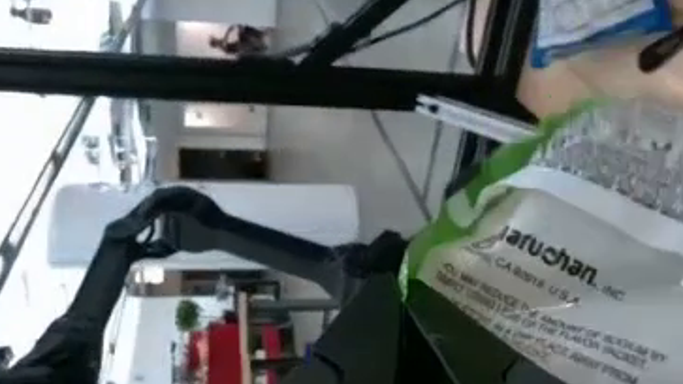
Question: Can you tell me which is farther away, the spot at pixel (x=198, y=115) or the spot at pixel (x=443, y=110)?
Answer: spot at pixel (x=198, y=115)

Question: Camera-wise, the spot at pixel (x=49, y=288) or the spot at pixel (x=426, y=307), which is closer?
Answer: spot at pixel (x=426, y=307)

Question: Depth of the spot at pixel (x=98, y=151) from the viewer (m)?
Answer: 4.67

Question: Compute the norm of the vector from the spot at pixel (x=49, y=288) to the spot at pixel (x=443, y=110). Answer in m.
Answer: 4.13

Question: Give me the direct distance from the spot at pixel (x=309, y=55) to the spot at pixel (x=426, y=307). Answer in m.
Answer: 0.54

Question: Is the distance from the camera to the spot at pixel (x=211, y=32) smaller than the distance from the camera to the spot at pixel (x=309, y=55)?
Answer: No.

Question: distance from the spot at pixel (x=198, y=115) to the spot at pixel (x=98, y=151) (m)?
Answer: 0.81

